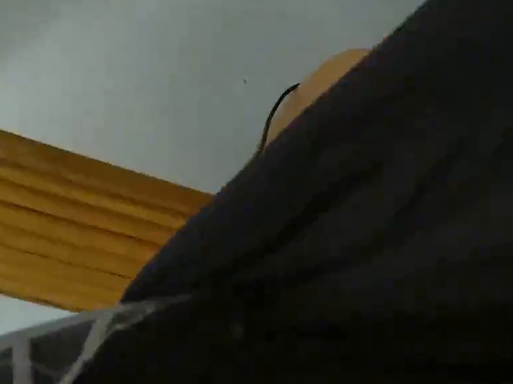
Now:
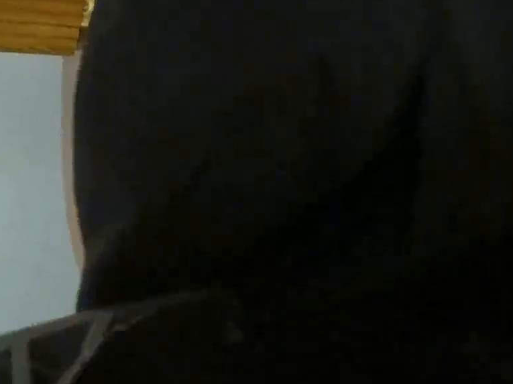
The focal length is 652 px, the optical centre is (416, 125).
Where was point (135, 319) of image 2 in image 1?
on the gripper
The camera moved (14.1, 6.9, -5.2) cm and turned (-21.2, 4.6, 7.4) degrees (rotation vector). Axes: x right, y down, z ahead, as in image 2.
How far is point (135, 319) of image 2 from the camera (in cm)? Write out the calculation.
Same point in image 1: it moves with the camera, so can't triangulate
Estimated depth ≈ 8.8 cm
